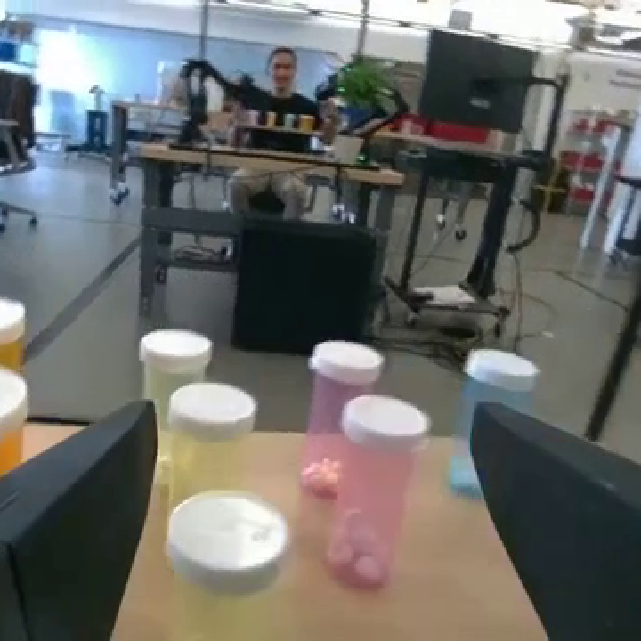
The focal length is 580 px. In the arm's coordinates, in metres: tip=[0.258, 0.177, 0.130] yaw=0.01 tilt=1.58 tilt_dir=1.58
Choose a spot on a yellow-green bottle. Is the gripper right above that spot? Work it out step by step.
Yellow-green bottle: pixel (223, 556)
Going straight down, the gripper lands: below the picture
Gap right in the picture: about -0.011 m
Gap up in the picture: about 0.003 m
Picture right, in the arm's axes = (cos(yaw), sin(yaw)) = (cos(0.01), sin(0.01)) = (1.000, 0.010)
Picture up, in the arm's axes = (-sin(yaw), cos(yaw)) = (-0.010, 1.000)
Move = gap right * picture right + gap up * picture up = -0.011 * (1.000, 0.010) + 0.003 * (-0.010, 1.000) = (-0.011, 0.003) m
Target = tip + move = (0.258, 0.177) + (-0.011, 0.003) = (0.247, 0.180) m
Length of the move = sqrt((-0.011)^2 + 0.003^2) = 0.011 m
Lined up (within 0.02 m)? 0.011 < 0.02, so yes
